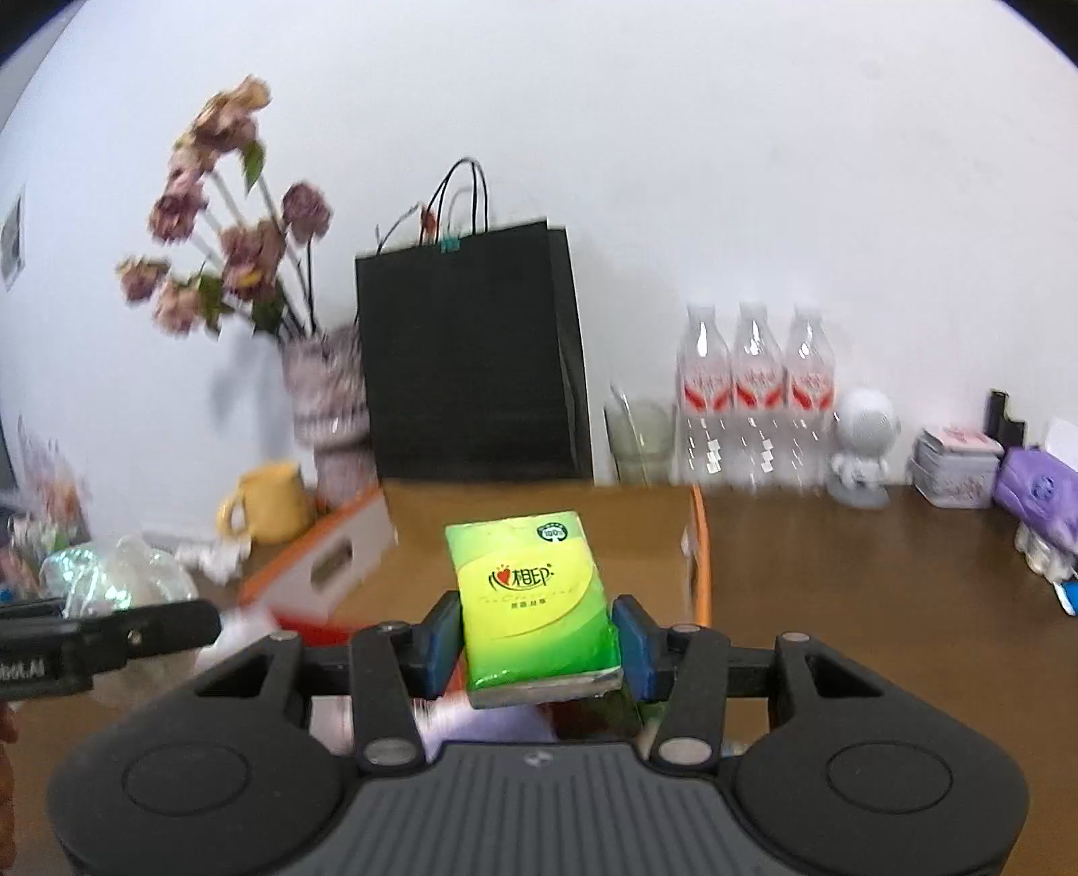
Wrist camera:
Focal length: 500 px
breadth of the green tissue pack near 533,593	4 cm
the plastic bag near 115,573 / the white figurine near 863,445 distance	65 cm
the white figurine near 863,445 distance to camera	49 cm
